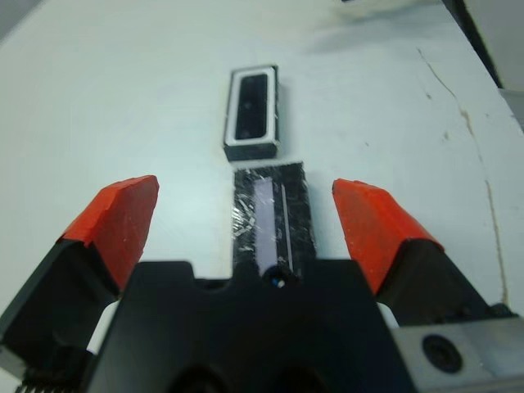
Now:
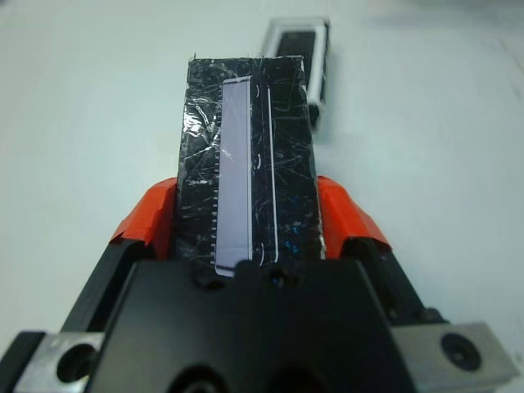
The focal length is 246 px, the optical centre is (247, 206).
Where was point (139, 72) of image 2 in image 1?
[126, 123]
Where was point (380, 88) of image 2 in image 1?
[322, 114]
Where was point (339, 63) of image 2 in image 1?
[288, 94]
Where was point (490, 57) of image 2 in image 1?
[408, 69]
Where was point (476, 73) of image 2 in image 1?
[395, 87]
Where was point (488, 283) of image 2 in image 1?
hidden
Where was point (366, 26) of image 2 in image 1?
[307, 54]
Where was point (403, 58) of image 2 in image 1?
[338, 82]
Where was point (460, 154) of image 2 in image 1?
[382, 162]
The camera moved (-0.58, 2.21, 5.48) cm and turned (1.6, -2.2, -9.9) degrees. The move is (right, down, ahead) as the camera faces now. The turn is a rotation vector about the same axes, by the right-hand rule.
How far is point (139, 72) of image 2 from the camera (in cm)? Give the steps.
Match in image 1: (126, 123)
Lens distortion: small
With the camera's turn undone = (126, 123) rotated by (-1.6, 2.2, 9.9) degrees = (154, 114)
Shift in y = 114 - 72 = 42 px
Pixels from centre = 114 - 206 = -92 px
Depth = (focal length * move down - pixels from centre * move ahead) / shift = (246 * 2.21 - (-92) * 5.48) / 42 = (543.66 - (-504.16)) / 42 = 1047.82 / 42 = 24.9 cm
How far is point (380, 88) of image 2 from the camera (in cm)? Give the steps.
Match in image 1: (322, 114)
Lens distortion: small
With the camera's turn undone = (322, 114) rotated by (-1.6, 2.2, 9.9) degrees = (346, 136)
Shift in y = 136 - 88 = 48 px
Pixels from centre = 136 - 206 = -70 px
Depth = (focal length * move down - pixels from centre * move ahead) / shift = (246 * 2.21 - (-70) * 5.48) / 48 = (543.66 - (-383.6)) / 48 = 927.26 / 48 = 19.3 cm
